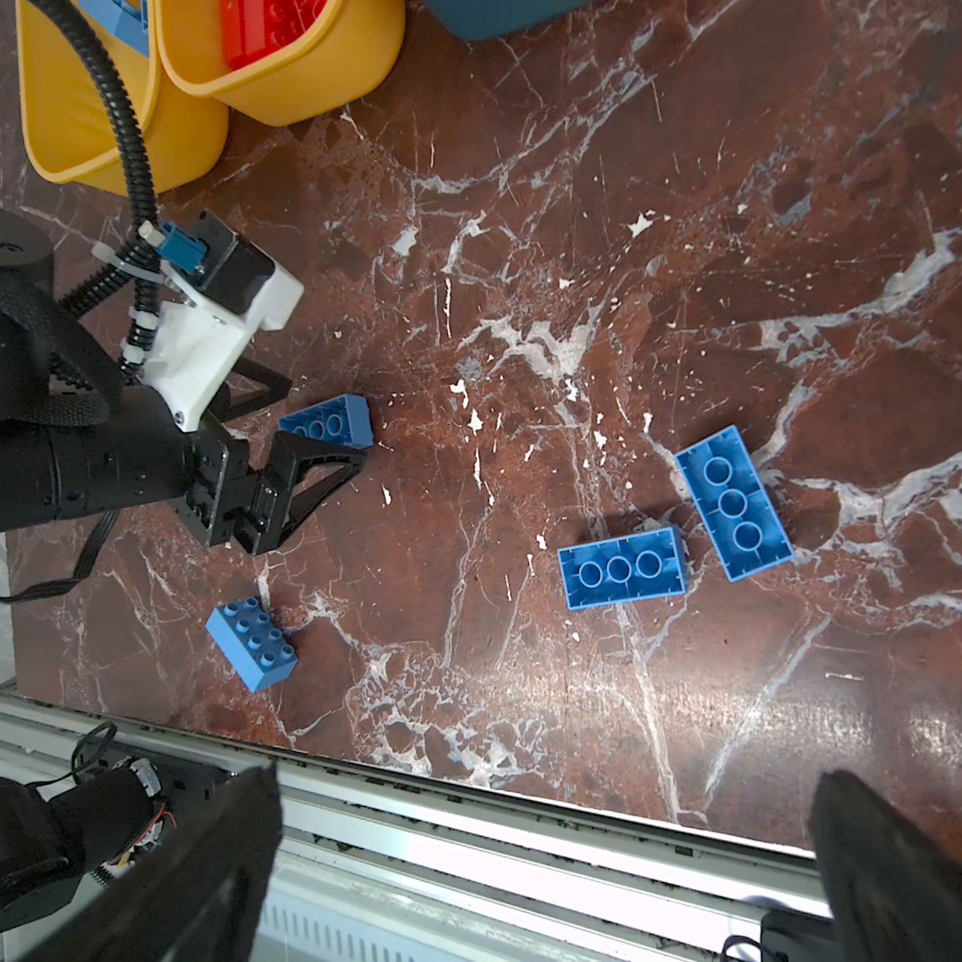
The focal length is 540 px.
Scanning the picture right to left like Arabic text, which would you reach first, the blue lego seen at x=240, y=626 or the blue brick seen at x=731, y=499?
The blue brick.
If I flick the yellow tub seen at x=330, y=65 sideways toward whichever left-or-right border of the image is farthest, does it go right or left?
Right.
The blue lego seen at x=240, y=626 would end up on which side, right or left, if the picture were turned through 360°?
Left.
